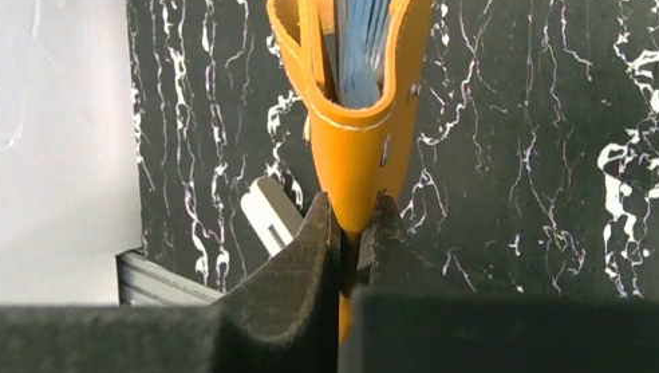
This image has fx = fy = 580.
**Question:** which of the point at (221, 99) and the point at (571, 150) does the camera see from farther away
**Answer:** the point at (221, 99)

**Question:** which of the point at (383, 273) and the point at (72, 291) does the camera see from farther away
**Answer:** the point at (72, 291)

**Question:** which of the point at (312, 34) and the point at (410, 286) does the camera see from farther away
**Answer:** the point at (312, 34)

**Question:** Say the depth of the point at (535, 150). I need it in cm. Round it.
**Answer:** roughly 40 cm

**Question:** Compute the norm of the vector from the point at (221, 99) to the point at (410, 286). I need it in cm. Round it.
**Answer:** roughly 56 cm

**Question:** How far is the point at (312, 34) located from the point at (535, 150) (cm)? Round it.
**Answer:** roughly 33 cm

